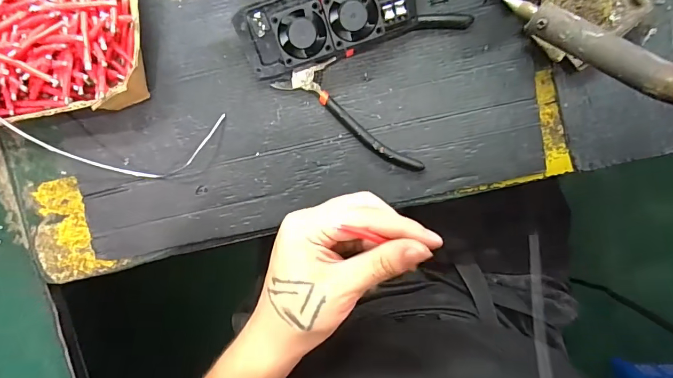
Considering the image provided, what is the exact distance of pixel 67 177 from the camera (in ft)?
1.167

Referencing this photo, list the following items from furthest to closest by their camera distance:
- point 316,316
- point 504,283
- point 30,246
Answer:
1. point 504,283
2. point 30,246
3. point 316,316

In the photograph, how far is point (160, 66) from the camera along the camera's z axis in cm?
33.7

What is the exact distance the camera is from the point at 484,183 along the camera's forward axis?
355 mm

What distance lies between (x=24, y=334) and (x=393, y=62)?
44.3 cm

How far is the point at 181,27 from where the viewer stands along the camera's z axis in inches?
12.93

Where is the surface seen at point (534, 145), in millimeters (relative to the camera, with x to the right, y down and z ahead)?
(168, -38, 351)

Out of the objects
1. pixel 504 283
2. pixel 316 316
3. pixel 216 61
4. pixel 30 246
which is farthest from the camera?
pixel 504 283

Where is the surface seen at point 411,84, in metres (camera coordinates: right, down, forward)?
(0.064, -0.090, 0.342)

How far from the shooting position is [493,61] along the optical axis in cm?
33.8

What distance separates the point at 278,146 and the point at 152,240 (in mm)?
145

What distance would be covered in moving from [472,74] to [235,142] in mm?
212

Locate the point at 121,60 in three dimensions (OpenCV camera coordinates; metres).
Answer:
(-0.181, -0.109, 0.321)

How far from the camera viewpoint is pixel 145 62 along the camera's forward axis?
333 mm

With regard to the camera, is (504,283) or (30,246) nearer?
(30,246)

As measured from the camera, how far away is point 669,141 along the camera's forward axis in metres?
0.345

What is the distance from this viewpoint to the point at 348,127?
342 millimetres

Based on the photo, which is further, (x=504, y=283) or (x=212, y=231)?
(x=504, y=283)

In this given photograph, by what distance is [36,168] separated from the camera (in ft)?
1.162

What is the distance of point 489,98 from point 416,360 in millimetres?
222

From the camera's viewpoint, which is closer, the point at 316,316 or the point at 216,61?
the point at 316,316

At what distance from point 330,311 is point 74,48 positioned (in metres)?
0.267

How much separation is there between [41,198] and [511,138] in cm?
42.4
